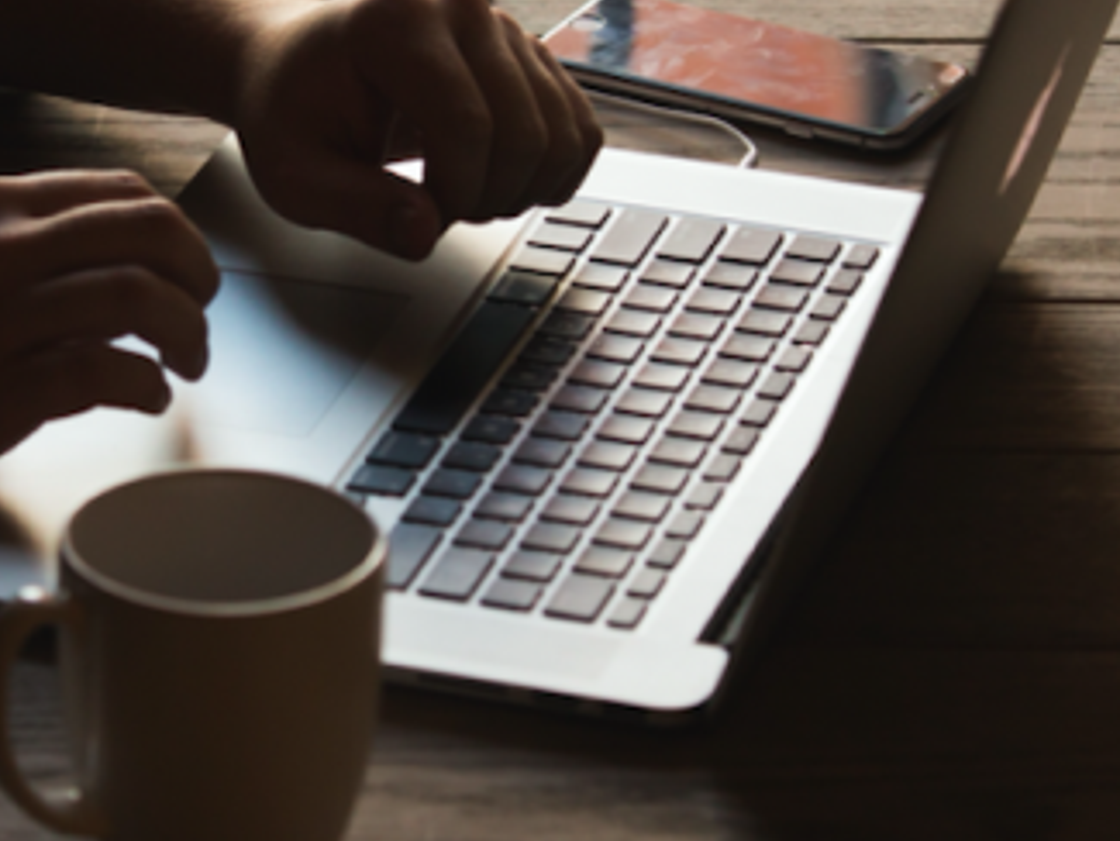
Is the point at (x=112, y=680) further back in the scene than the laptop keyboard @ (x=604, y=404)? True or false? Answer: False
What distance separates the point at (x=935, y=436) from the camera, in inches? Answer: 41 inches
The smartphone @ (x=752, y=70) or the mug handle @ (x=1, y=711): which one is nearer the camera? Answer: The mug handle
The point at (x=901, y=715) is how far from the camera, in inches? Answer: 36 inches
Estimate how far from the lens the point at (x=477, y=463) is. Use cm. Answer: 100 centimetres
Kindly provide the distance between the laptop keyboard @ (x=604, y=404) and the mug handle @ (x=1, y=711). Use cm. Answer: 29 centimetres
